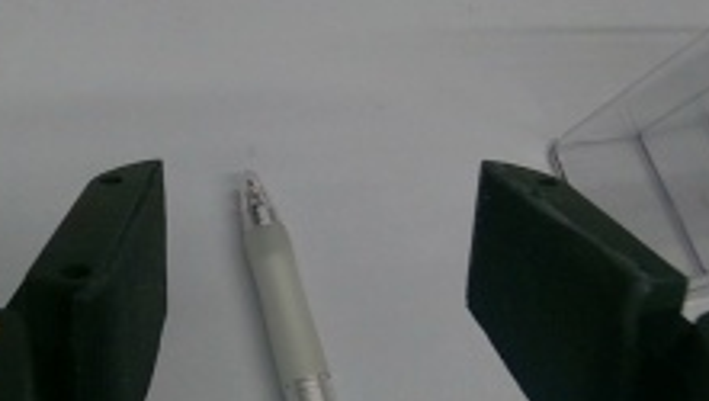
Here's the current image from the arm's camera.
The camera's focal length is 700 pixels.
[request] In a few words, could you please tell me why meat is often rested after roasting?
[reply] To keep it juicy
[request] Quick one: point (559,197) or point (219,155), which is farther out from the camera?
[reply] Point (219,155).
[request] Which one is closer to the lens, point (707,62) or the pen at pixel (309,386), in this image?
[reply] The pen at pixel (309,386).
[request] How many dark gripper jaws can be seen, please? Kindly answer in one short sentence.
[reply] There are two dark gripper jaws.
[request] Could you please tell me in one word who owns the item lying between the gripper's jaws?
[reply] Unknown
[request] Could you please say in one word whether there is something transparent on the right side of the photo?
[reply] Yes
